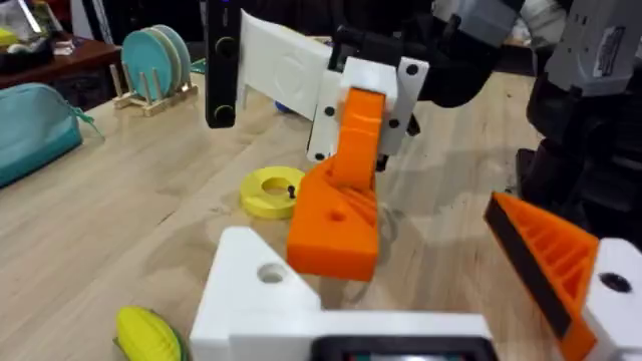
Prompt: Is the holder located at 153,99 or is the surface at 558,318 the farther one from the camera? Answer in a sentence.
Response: The holder located at 153,99 is farther.

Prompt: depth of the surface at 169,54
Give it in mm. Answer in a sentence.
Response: The camera is 625 millimeters from the surface at 169,54.

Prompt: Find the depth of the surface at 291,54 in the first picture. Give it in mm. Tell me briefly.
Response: Looks like 279 millimeters.

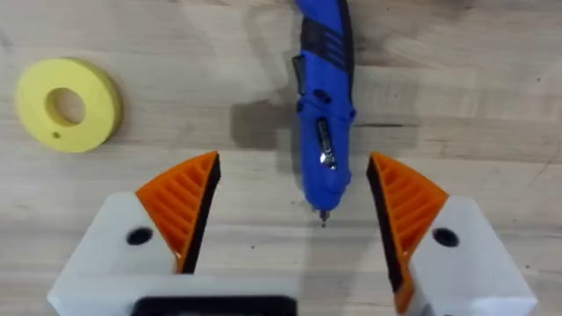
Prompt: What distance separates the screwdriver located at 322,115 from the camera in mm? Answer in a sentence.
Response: I'd say 297 millimeters.

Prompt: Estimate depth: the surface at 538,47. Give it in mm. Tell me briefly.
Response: Estimated at 329 millimeters.

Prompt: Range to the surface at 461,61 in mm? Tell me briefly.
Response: Roughly 329 millimeters from the viewpoint.

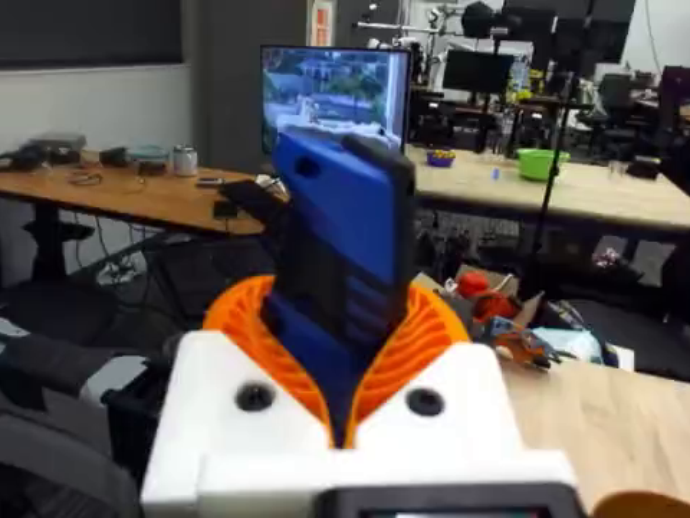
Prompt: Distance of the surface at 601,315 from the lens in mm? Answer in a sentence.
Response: It's roughly 1840 millimeters from the lens.

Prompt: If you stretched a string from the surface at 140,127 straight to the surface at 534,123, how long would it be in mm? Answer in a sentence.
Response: The distance is about 2259 millimeters.

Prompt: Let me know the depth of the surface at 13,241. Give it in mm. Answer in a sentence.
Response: Its depth is about 2096 millimeters.

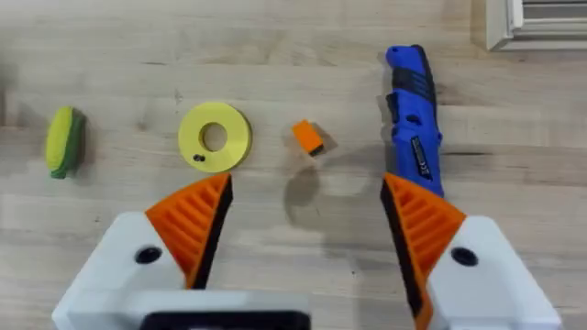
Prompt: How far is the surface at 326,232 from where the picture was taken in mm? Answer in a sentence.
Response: The surface at 326,232 sits about 420 millimeters away.

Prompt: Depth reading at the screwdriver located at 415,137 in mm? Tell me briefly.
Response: About 374 millimeters.

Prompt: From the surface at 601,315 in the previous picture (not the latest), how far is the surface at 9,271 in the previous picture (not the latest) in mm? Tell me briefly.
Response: roughly 2270 millimeters

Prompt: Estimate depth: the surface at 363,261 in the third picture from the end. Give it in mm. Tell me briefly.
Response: Around 384 millimeters.

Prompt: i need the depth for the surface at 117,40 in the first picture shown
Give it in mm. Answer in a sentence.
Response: It's about 2512 millimeters away.

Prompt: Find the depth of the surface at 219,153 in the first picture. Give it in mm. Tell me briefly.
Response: Depth: 543 millimeters.

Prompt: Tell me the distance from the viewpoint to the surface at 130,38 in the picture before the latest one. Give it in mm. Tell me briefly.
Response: Estimated at 2584 millimeters.

